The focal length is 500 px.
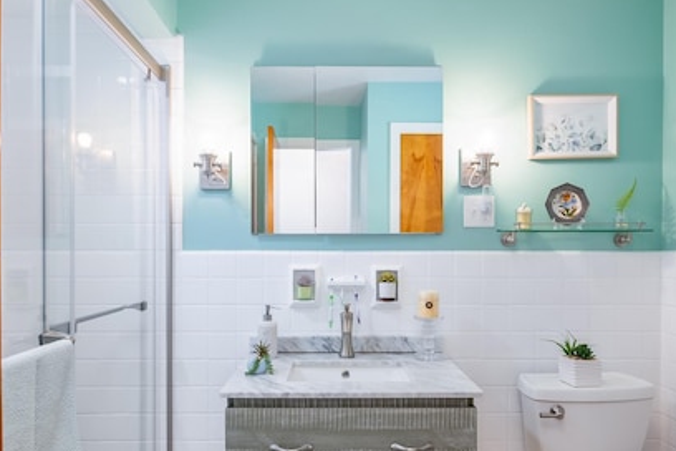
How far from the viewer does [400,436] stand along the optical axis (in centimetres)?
144

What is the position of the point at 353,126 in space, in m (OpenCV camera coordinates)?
(0.06, -0.40, 2.05)

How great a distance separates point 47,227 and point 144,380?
0.84 m

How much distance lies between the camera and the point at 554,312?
78.7 inches

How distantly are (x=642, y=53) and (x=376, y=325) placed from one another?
1.55m

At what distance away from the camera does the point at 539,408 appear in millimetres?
1768

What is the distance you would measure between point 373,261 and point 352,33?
36.7 inches

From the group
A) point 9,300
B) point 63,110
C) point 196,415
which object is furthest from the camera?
point 196,415

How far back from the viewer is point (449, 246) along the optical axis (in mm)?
2033

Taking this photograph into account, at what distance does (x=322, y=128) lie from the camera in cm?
205

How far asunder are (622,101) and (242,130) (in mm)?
1557

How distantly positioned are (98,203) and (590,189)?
1.85 m

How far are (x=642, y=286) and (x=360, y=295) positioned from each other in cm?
115

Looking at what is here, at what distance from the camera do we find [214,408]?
196 centimetres

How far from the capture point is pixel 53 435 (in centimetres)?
112

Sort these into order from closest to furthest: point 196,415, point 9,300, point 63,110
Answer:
point 9,300
point 63,110
point 196,415

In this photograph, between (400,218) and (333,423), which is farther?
(400,218)

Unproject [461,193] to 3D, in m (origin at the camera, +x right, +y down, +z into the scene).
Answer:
(0.51, -0.13, 2.05)

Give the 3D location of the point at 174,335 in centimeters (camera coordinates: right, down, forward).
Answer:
(-66, 45, 199)

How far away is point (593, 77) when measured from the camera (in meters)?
2.06

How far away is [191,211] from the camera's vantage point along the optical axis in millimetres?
2042

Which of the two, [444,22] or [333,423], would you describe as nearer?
[333,423]

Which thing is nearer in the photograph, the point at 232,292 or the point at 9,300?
the point at 9,300
